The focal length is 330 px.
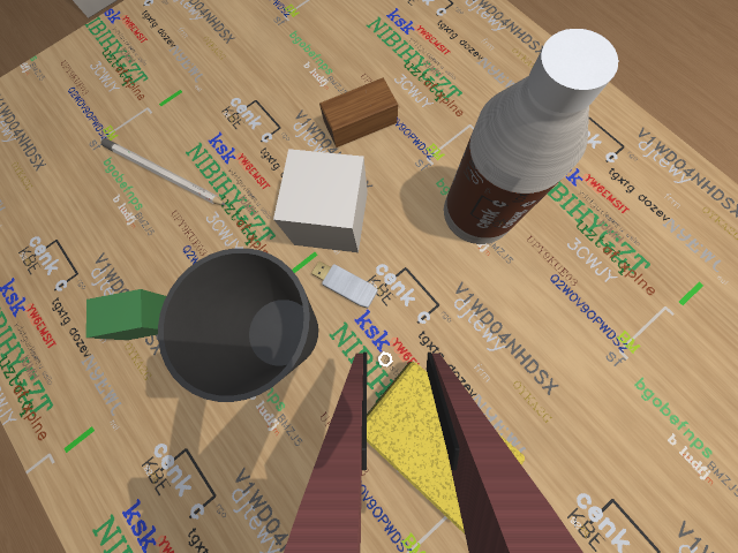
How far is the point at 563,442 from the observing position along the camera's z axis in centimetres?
23.5

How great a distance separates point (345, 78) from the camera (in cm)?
31.3

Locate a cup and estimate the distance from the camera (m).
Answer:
[235,325], 0.240 m

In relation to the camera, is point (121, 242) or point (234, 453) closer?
point (234, 453)

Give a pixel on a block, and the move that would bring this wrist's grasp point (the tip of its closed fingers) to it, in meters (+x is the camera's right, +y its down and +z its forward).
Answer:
[123,315], offset (-0.178, -0.002, 0.114)

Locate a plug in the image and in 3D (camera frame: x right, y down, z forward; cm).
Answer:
[345,283], at (-1.8, 0.6, 26.0)

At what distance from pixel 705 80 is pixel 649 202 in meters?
1.249

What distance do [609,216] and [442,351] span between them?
0.579ft

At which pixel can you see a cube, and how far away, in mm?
(322, 199), 227 mm

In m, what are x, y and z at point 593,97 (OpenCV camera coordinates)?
(0.092, -0.074, 0.137)

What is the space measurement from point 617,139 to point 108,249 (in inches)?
17.45

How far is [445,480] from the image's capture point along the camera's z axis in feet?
0.685

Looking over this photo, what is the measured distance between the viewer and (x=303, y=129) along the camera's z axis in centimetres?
30.2

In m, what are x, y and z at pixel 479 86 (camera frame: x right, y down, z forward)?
(0.100, -0.173, 0.305)

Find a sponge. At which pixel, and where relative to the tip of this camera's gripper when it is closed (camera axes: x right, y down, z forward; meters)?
(416, 439), offset (0.021, 0.076, 0.099)

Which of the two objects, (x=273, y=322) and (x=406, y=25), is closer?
(x=273, y=322)

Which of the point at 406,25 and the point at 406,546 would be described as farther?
the point at 406,25

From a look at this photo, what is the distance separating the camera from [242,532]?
230 millimetres

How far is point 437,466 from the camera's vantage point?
0.692 ft

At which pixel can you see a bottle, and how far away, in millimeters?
(528, 136), 158 millimeters

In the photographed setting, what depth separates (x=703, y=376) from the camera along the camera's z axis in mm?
241

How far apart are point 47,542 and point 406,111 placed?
1260 mm

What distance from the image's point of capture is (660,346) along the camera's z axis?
247 mm
